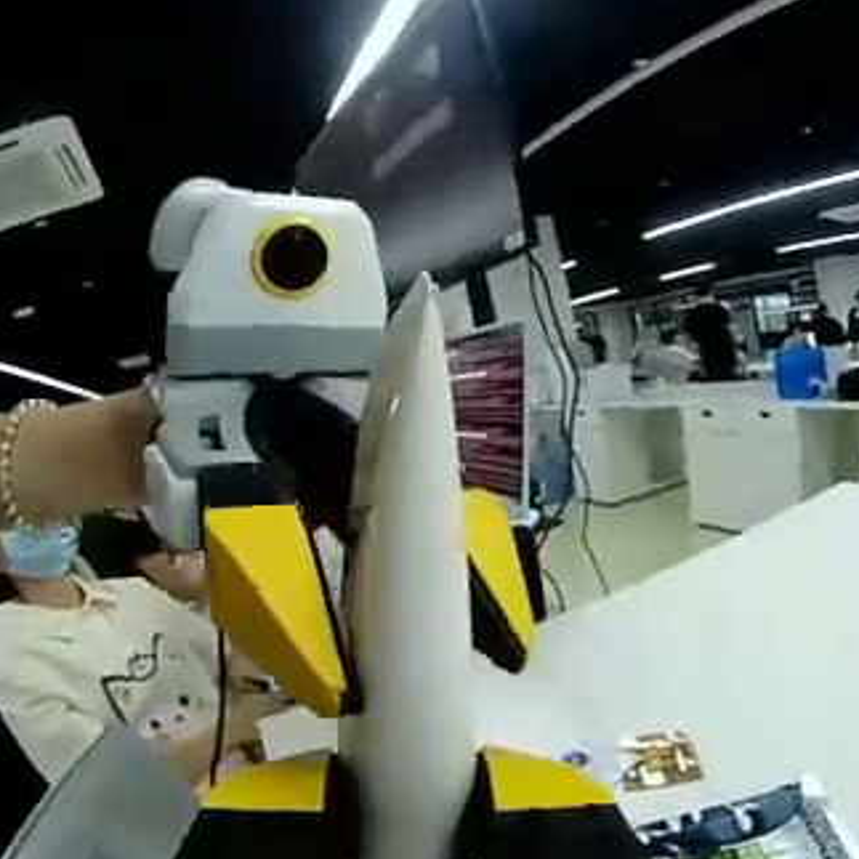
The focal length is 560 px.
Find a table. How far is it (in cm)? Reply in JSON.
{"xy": [849, 636], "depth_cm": 45.6}
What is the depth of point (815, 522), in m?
0.79
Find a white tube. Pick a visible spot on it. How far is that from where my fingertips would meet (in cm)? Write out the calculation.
Where the fingertips would meet: pixel (462, 737), depth ~ 12.8 cm
White tube: pixel (405, 666), depth ~ 9.6 cm
Ahead = object depth - fingertip depth = 9.6 - 12.8 = -3.2 cm
Right of the fingertips ~ -1.3 cm
Down from the fingertips ~ -2.8 cm
Straight-line distance = sqrt(ahead**2 + right**2 + down**2) = sqrt((-3.2)**2 + (-1.3)**2 + (-2.8)**2) = 4.4 cm
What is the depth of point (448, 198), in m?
0.56
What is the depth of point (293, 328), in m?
0.18
